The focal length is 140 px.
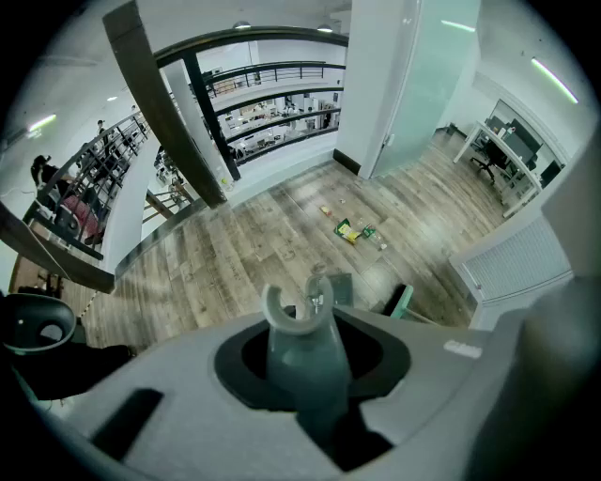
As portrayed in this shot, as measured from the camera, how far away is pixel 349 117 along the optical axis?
88.4cm

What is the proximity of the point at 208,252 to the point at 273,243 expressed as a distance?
47.6 centimetres

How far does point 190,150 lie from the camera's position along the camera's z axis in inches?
24.37

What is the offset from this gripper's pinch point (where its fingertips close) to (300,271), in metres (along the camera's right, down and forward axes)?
(-0.026, 0.134, 0.704)

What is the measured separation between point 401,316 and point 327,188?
1013 millimetres

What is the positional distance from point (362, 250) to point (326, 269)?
0.271 m

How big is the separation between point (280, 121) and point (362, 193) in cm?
84.5

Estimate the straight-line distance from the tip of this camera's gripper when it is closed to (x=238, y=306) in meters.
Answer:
0.793

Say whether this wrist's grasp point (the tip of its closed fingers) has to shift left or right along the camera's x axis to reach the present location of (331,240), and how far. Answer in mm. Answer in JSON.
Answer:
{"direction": "right", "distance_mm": 171}

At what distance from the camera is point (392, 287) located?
75.1 cm

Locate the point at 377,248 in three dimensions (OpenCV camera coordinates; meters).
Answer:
(0.478, 0.062, 0.870)

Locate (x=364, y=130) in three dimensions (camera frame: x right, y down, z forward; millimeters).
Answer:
(455, -819, 862)

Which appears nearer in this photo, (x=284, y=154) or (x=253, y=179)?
(x=253, y=179)

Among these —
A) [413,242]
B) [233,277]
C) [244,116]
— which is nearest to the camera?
[233,277]

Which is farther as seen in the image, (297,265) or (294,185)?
(294,185)

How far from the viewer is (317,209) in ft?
3.332

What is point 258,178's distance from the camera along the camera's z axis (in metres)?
1.035

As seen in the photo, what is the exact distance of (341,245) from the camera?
883mm

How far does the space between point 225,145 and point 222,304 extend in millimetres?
1012

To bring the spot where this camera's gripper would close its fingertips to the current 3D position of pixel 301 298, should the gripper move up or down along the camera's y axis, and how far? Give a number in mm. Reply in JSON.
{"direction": "down", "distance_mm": 273}

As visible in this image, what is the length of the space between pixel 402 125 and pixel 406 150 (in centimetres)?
41.4

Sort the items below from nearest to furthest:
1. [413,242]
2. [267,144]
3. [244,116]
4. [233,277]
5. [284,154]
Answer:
[233,277]
[413,242]
[284,154]
[244,116]
[267,144]

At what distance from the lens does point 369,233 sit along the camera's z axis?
90.8 cm

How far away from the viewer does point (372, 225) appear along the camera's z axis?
94.7 centimetres

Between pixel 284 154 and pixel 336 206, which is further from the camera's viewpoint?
pixel 284 154

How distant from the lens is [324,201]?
3.436ft

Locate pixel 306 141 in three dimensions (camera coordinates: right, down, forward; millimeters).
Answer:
(26, -1011, 1297)
